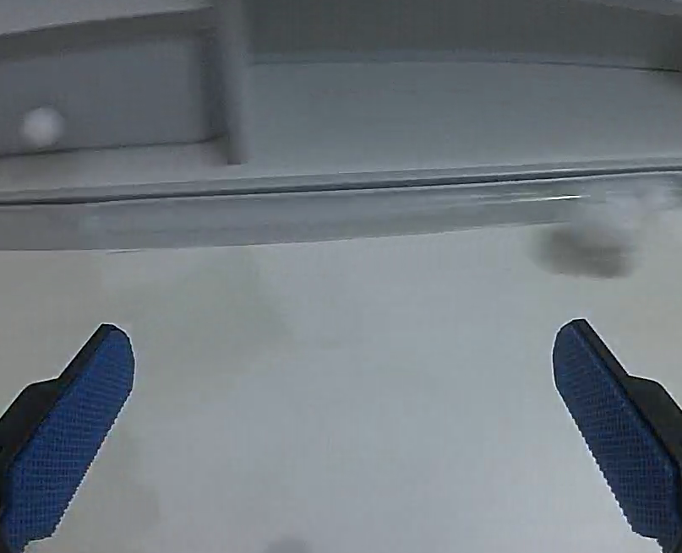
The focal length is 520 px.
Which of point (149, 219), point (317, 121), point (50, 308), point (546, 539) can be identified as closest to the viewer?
point (546, 539)

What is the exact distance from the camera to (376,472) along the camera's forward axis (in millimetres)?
181

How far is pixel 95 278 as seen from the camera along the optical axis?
0.234 m

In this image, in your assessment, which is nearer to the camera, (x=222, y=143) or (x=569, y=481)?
(x=569, y=481)

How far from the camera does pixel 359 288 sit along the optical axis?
239 mm

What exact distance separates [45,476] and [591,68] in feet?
1.627

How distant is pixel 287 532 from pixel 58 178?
0.778ft

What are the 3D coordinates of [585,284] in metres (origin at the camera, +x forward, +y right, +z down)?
(0.240, 0.121, 0.008)

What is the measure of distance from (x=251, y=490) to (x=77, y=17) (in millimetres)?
242

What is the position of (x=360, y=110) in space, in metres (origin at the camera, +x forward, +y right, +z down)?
(0.341, 0.013, -0.113)

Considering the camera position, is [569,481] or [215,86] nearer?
[569,481]

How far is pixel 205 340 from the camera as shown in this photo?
0.216m

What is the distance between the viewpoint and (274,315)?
228 millimetres

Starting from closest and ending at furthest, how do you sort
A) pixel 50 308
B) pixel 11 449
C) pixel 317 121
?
pixel 11 449 < pixel 50 308 < pixel 317 121

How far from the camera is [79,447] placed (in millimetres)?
85

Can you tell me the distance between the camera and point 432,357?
0.215 meters

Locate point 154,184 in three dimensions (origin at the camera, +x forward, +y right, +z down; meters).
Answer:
(0.274, -0.105, -0.049)

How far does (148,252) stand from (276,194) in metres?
0.076

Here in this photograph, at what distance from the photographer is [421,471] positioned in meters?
0.181

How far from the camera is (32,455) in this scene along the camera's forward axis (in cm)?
7.0

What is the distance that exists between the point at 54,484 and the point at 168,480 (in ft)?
0.351

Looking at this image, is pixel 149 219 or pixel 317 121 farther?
pixel 317 121

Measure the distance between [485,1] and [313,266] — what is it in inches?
10.93
